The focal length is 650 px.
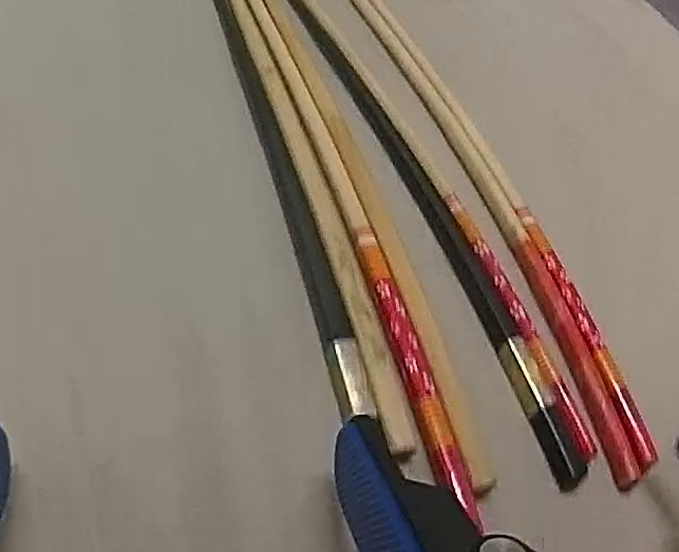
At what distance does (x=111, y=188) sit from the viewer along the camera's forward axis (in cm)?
17.6

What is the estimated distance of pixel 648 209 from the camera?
0.776ft

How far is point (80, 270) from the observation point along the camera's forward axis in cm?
15.6

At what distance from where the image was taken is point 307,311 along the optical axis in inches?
6.54

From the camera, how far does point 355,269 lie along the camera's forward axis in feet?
0.58

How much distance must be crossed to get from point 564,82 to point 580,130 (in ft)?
0.12

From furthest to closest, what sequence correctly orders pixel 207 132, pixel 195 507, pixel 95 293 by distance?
pixel 207 132, pixel 95 293, pixel 195 507

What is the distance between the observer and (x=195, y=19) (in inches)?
9.63

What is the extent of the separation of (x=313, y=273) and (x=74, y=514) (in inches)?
3.46

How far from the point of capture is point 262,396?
148 millimetres

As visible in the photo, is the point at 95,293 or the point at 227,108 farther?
the point at 227,108

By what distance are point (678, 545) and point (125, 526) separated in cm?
14.4

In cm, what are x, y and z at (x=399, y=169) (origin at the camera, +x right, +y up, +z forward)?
(2.0, 3.4, 21.0)

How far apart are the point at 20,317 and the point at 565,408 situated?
142mm

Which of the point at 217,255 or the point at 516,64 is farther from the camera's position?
the point at 516,64

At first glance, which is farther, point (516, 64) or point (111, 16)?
point (516, 64)

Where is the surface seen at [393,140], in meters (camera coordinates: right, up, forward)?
(0.019, 0.045, 0.217)

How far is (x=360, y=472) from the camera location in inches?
4.50

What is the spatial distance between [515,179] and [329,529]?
142 millimetres

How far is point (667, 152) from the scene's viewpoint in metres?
0.27

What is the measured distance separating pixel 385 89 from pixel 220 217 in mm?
97

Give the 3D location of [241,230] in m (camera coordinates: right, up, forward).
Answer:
(-0.027, 0.013, 0.178)

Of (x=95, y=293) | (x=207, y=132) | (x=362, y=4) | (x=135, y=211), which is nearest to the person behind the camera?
(x=95, y=293)
